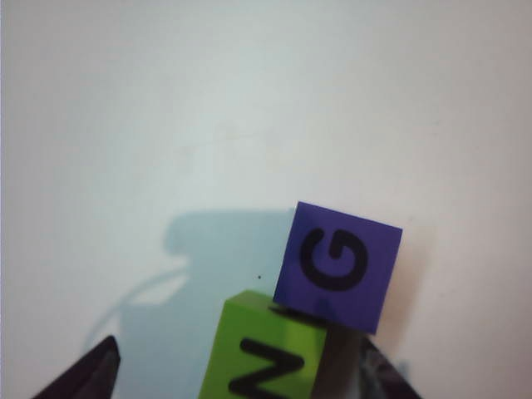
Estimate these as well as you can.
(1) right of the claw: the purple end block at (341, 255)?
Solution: yes
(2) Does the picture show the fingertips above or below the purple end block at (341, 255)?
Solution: below
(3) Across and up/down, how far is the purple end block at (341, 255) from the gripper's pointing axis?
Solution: right: 40 millimetres, down: 28 millimetres
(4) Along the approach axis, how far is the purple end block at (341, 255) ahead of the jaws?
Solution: about 76 millimetres
